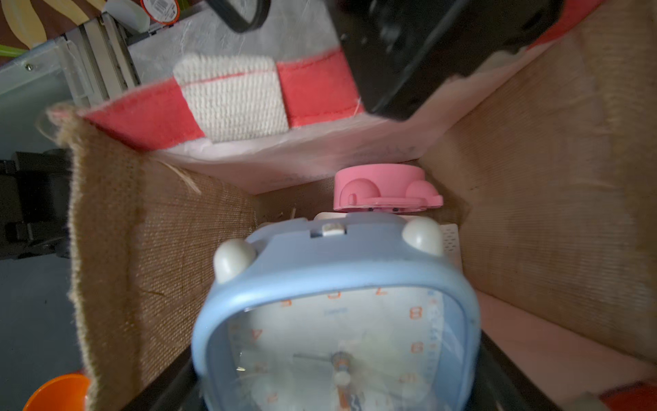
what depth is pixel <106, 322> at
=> About 0.096 meters.
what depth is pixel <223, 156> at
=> About 0.131 meters.
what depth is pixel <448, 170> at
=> About 0.257 meters.
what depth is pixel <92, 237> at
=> About 0.091 meters.
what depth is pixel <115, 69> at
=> About 0.358 meters.
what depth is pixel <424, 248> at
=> About 0.066 meters.
